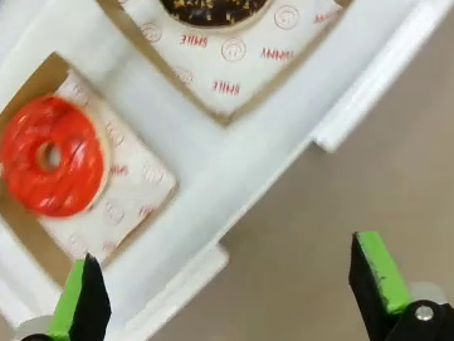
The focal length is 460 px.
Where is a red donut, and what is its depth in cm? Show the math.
Location: (50, 126)
Endpoints: (33, 101), (70, 215)
Span in the image = sqrt((70 - 33)**2 + (215 - 101)**2) = 120 px
Actual span ~ 9.0 cm
Distance from the camera = focal length * actual span / span in the image = 460 * 9.0 / 120 = 34.5 cm
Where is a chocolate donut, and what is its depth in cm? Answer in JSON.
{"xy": [227, 0], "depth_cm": 29.0}
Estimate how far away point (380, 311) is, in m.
0.099
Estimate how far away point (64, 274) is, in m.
0.334
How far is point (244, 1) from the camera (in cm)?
29.1
